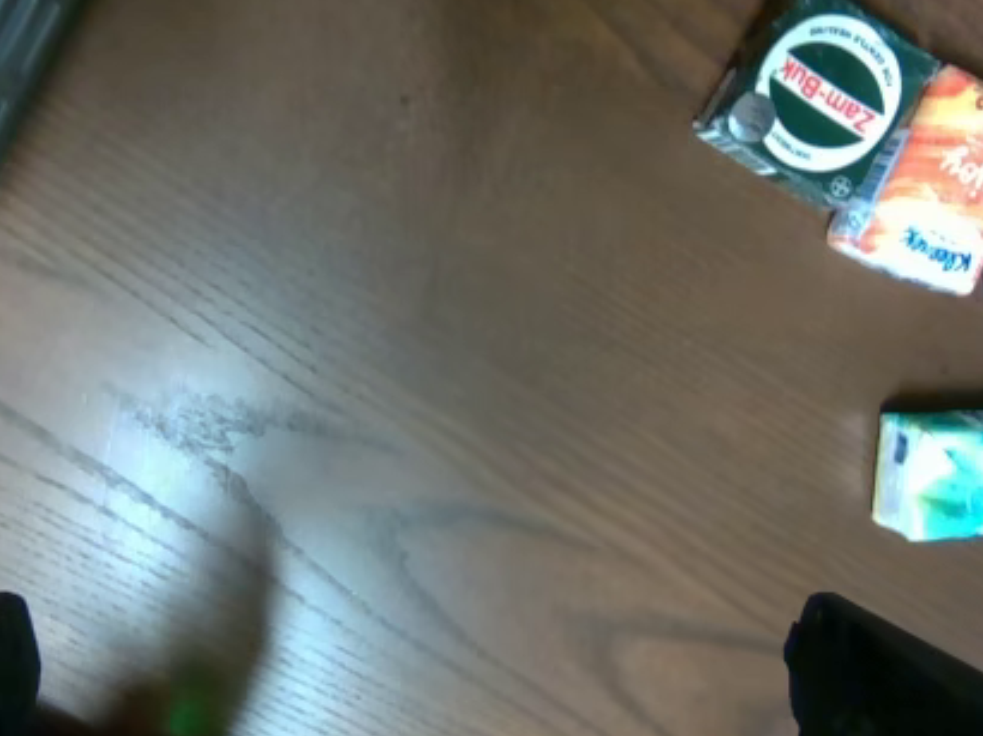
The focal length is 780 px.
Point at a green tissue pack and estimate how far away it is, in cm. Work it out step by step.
Location: (979, 471)
Endpoints: (979, 411), (981, 536)
Span in pixels = sqrt((981 - 979)**2 + (536 - 411)**2) = 125 px
Real span ~ 5.2 cm
Depth = focal length * real span / span in pixels = 780 * 5.2 / 125 = 32.4 cm
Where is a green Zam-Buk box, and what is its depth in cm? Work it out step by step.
Location: (818, 92)
Endpoints: (744, 48), (887, 140)
Span in pixels = sqrt((887 - 744)**2 + (140 - 48)**2) = 170 px
Real span ~ 6.5 cm
Depth = focal length * real span / span in pixels = 780 * 6.5 / 170 = 29.8 cm
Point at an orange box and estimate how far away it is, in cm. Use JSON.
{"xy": [967, 157], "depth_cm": 28.9}
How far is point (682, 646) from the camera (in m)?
0.365
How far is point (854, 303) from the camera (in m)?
0.331
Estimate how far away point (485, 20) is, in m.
0.301
